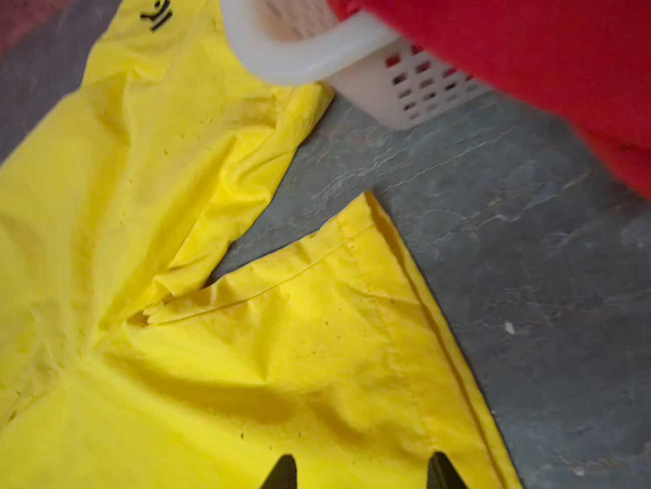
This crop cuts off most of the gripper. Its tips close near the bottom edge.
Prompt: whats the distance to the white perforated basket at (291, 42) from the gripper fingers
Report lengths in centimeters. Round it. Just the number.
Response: 13

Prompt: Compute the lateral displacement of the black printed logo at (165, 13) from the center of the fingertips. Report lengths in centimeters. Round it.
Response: left: 17

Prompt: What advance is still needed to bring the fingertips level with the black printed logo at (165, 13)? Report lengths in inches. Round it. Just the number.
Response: 12

